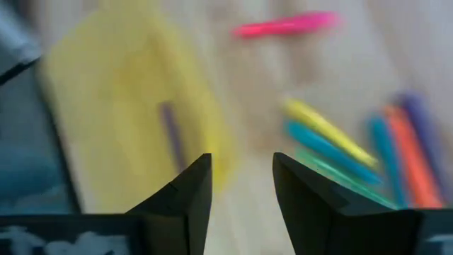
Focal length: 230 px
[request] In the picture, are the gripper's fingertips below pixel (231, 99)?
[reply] yes
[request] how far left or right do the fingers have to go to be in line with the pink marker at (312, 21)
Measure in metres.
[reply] right 0.065
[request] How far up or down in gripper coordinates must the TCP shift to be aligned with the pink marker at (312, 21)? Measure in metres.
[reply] up 0.070
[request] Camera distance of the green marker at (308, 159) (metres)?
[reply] 0.203
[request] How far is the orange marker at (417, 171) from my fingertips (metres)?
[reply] 0.153
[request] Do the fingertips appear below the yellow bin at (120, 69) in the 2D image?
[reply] yes
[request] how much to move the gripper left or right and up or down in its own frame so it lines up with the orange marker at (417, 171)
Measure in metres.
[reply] right 0.137, down 0.039
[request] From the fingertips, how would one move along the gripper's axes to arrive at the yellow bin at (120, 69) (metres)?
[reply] left 0.133, up 0.023, forward 0.176
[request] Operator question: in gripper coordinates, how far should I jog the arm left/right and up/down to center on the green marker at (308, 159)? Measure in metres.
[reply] right 0.063, down 0.044
